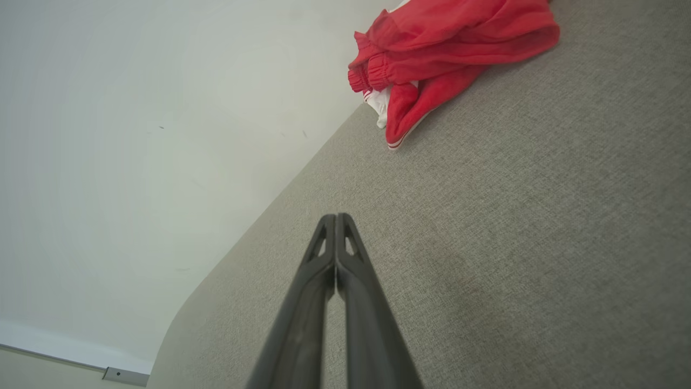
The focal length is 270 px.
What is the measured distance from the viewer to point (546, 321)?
11.4 cm

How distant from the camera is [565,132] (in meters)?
0.145

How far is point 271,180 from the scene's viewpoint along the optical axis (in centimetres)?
61.9

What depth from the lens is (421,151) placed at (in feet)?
0.715

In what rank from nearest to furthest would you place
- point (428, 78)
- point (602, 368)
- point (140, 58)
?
point (602, 368)
point (428, 78)
point (140, 58)

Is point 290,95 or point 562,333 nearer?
point 562,333

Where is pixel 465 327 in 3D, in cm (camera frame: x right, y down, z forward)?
(6.2, 6.9, 13.5)

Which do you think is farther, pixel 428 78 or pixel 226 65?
pixel 226 65

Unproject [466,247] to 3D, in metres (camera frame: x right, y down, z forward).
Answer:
(0.071, 0.032, 0.154)

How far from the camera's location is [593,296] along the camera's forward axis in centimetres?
10.6

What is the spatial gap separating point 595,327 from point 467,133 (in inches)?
5.24

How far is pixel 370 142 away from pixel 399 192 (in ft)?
0.314

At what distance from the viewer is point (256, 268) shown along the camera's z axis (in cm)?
31.8

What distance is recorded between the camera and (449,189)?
18.1 cm

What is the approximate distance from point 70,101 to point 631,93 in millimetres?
722

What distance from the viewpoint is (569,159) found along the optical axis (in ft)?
0.451

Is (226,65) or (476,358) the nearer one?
(476,358)

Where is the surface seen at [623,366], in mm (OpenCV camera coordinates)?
(102, 64, 90)

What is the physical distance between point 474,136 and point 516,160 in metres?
0.038

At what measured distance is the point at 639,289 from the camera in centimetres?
9.7

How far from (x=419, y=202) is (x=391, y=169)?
5.3 cm

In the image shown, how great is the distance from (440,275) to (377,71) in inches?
6.71

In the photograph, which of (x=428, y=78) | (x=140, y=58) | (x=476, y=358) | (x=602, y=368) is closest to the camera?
(x=602, y=368)
